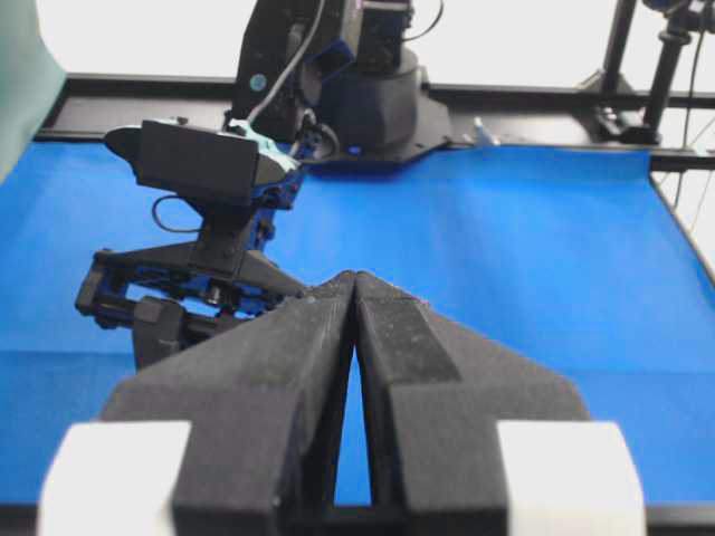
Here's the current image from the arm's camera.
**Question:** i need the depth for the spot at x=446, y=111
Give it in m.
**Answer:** ~0.804 m

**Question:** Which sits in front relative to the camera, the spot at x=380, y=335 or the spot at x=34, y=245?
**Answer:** the spot at x=380, y=335

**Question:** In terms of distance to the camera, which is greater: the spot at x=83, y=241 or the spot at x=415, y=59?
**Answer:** the spot at x=415, y=59

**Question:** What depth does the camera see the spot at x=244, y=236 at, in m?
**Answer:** ~0.373 m

